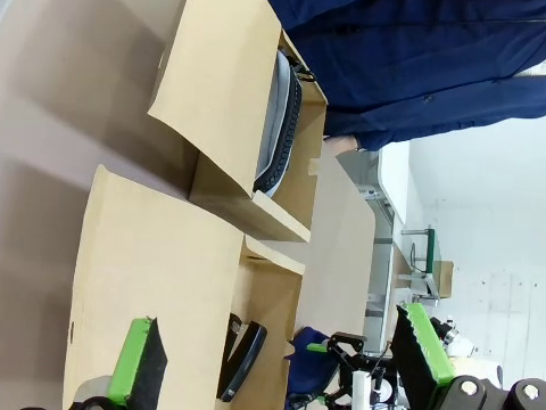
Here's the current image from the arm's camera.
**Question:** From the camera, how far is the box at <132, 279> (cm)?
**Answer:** 29.0 centimetres.

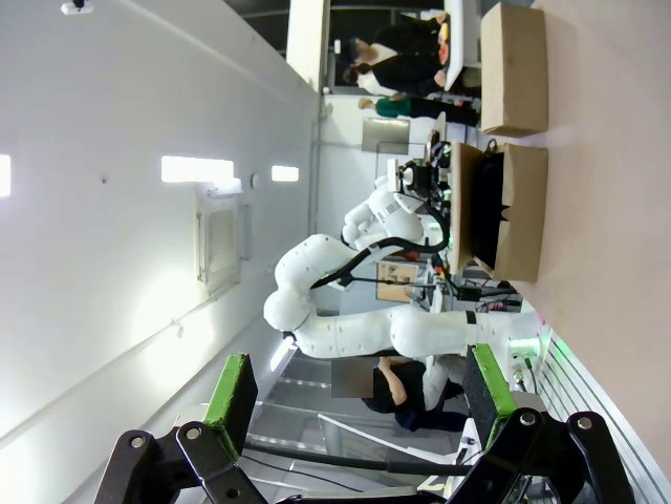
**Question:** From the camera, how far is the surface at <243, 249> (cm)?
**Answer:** 363.1 centimetres.

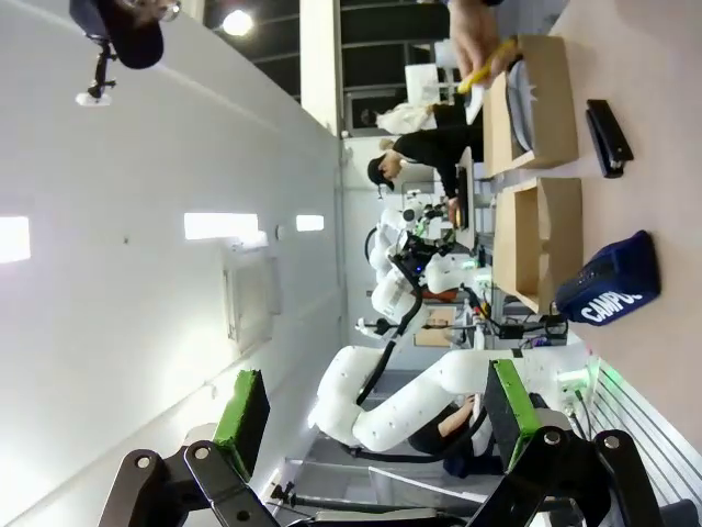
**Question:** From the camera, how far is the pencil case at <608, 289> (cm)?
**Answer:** 41.1 centimetres.

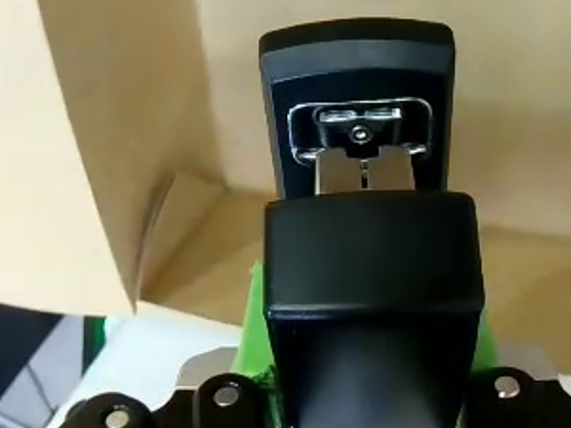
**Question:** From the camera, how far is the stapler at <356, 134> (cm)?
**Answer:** 14.1 centimetres.

